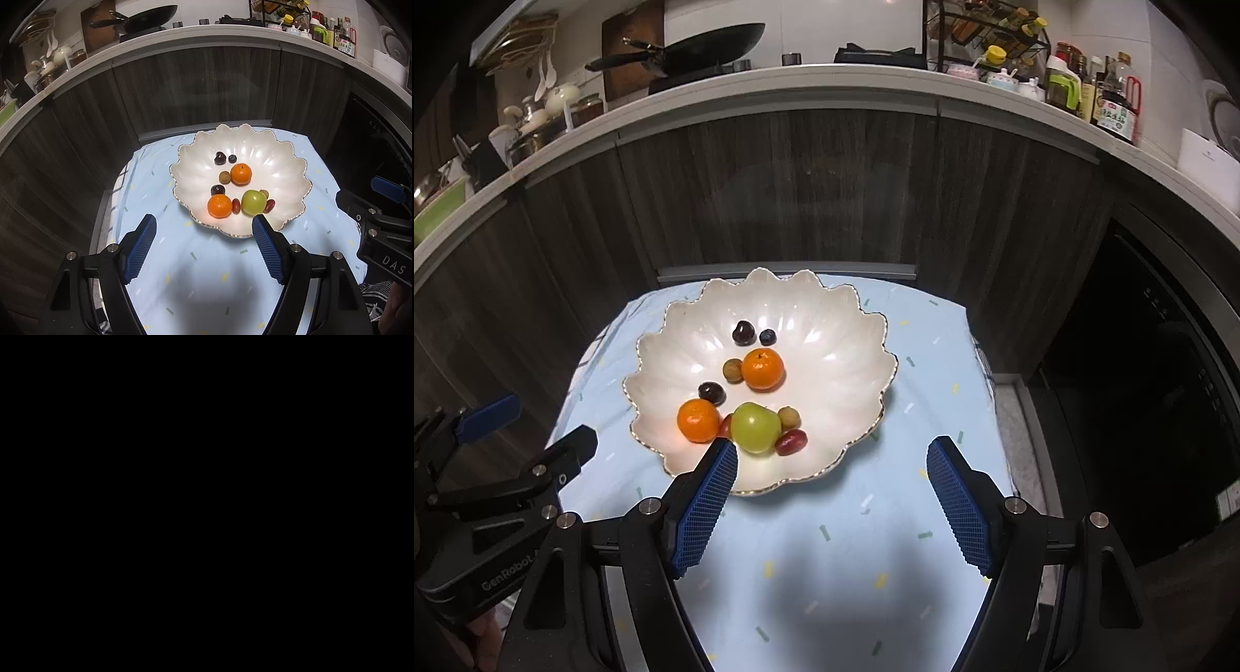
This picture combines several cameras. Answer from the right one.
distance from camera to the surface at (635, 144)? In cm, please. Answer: 41.7 cm
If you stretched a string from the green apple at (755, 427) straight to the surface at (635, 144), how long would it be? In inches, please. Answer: 22.4 in
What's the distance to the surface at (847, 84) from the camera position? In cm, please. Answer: 35.0 cm
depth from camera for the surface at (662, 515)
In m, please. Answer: 0.068 m
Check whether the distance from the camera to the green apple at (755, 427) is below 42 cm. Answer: yes
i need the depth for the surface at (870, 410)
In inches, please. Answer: 11.3 in
